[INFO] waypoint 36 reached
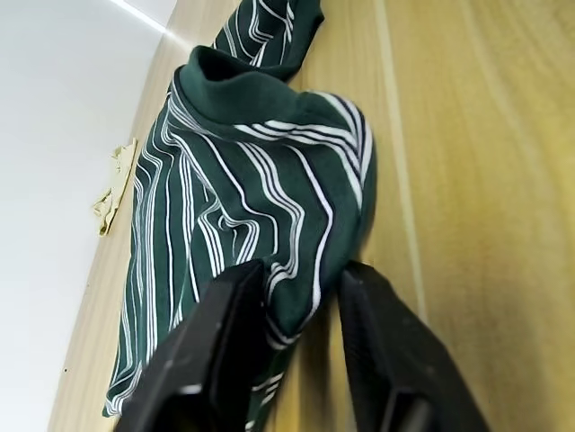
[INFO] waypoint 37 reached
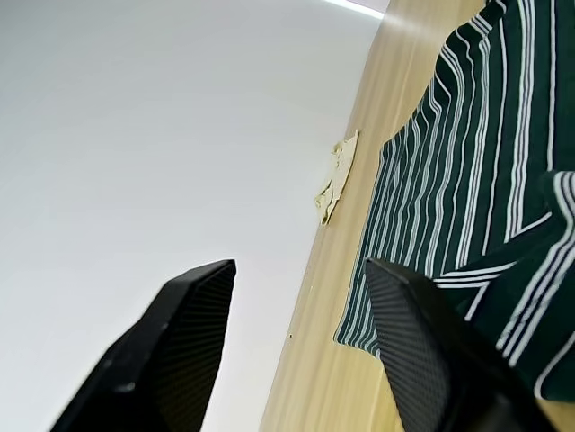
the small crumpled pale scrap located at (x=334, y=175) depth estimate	0.732 meters
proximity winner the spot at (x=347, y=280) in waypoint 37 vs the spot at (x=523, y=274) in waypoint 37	The spot at (x=523, y=274) in waypoint 37
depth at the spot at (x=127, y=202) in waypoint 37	0.668 meters
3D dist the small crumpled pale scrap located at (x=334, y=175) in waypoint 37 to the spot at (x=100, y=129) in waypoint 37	0.613 meters
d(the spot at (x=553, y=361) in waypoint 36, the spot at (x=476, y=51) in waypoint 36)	0.097 meters
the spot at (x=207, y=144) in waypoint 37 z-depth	0.724 meters
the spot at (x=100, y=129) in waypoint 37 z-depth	0.690 meters
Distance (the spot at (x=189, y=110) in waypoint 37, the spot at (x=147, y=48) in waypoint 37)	0.212 meters
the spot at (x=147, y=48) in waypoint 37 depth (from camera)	0.745 meters
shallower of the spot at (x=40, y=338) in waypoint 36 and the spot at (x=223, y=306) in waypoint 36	The spot at (x=223, y=306) in waypoint 36
